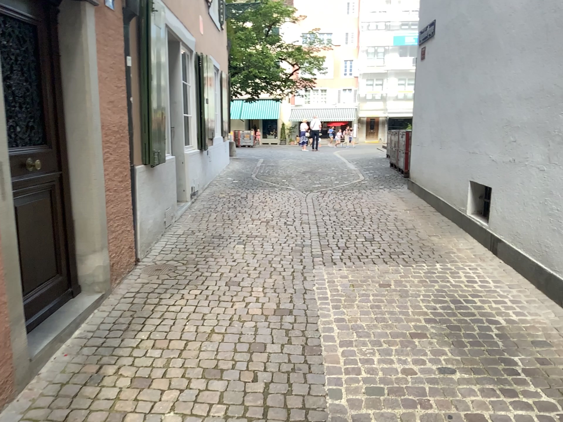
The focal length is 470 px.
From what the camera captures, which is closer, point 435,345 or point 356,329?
point 435,345

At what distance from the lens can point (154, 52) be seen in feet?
14.7

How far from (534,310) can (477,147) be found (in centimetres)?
219

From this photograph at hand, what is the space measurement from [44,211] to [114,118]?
102 cm

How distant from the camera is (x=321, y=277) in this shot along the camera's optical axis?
3936mm

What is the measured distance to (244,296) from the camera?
3.53 metres

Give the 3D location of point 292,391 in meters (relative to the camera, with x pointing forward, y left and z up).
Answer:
(2.38, -0.08, -0.92)

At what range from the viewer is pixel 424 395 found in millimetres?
2311

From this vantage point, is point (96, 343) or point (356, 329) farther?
point (356, 329)

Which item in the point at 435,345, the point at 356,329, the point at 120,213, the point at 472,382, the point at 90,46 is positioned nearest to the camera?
the point at 472,382

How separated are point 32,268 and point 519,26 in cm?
417

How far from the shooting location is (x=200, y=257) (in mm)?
4426

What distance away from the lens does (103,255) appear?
137 inches

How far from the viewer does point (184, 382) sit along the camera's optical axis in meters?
2.43

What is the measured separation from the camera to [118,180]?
3.71m

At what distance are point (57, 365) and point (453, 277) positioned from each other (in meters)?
2.97

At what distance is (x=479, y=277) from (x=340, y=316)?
1404mm

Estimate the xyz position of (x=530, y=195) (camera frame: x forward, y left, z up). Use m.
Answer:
(3.76, -2.04, 0.13)

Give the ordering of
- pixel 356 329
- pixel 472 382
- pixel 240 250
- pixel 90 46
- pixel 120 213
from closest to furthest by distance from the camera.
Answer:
pixel 472 382, pixel 356 329, pixel 90 46, pixel 120 213, pixel 240 250

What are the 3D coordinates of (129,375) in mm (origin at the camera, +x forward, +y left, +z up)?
(2473, 779, -872)

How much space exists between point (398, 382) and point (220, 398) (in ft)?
3.02

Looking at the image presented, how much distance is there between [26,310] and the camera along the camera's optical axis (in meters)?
2.53
